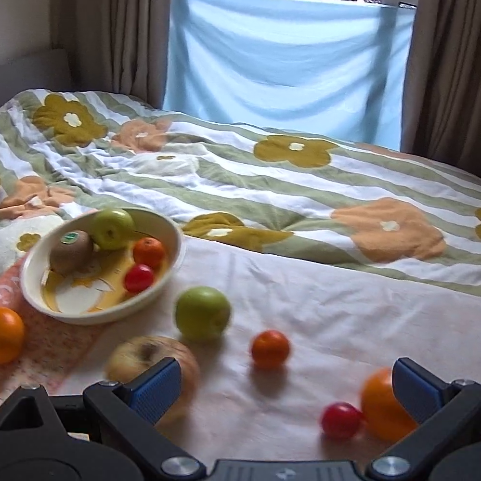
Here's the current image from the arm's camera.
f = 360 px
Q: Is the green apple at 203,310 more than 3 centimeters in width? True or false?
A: True
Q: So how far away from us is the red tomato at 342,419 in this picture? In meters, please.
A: The red tomato at 342,419 sits about 0.258 meters away.
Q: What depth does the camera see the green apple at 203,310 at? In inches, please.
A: The depth is 12.2 inches.
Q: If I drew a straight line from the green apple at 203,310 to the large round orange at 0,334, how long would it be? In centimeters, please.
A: I get 20.8 centimeters.
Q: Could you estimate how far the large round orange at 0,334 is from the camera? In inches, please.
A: Around 10.3 inches.
